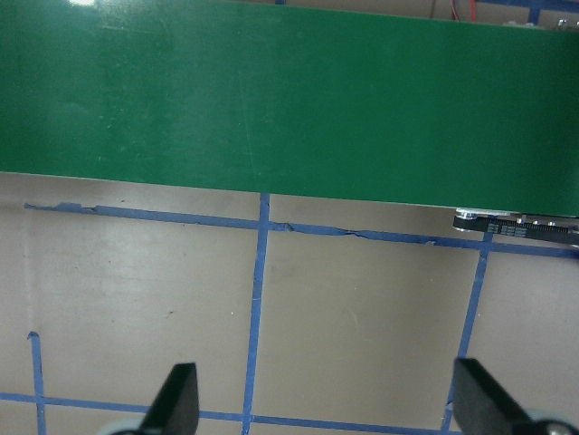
In camera coordinates, the point at (130,28) has a depth of 0.33 meters.
Relative to the camera, the point at (116,96) sits at a depth of 0.34 meters.
Out of the point at (303,166) and the point at (471,300), closest to the camera is the point at (303,166).
